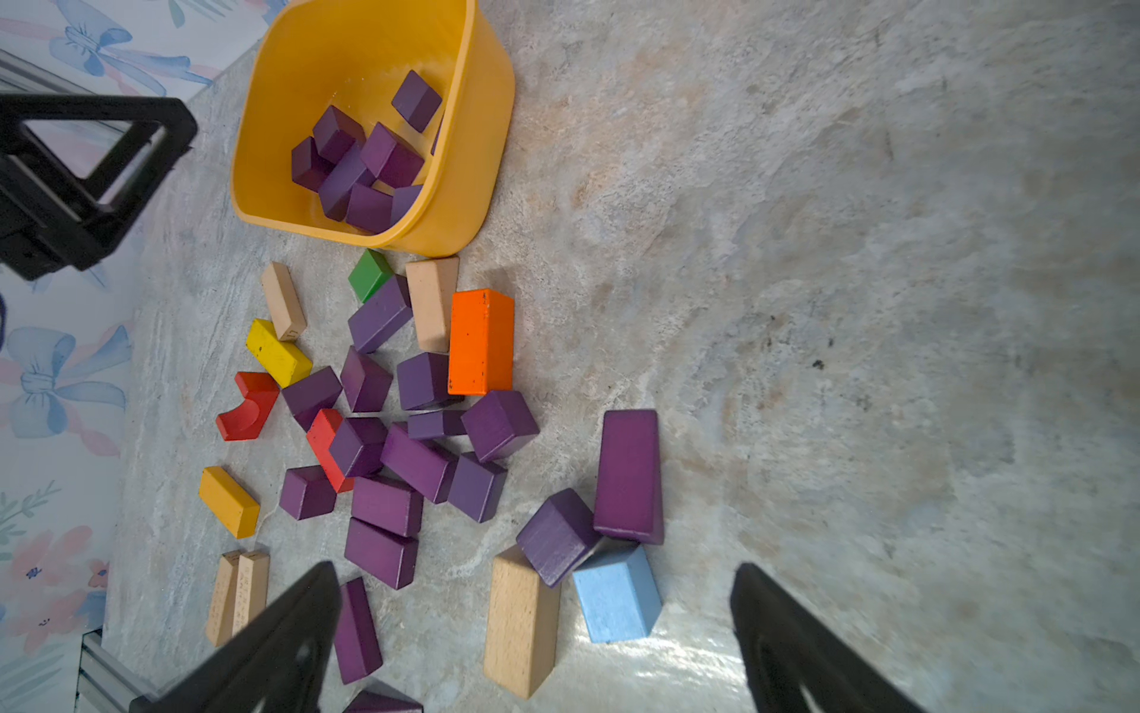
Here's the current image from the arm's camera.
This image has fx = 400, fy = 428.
width of the orange block seen at 482,342? Roughly 4.1 cm.
How distant is the light blue block seen at 617,596 from the orange block seen at 482,342? Roughly 15.1 cm.
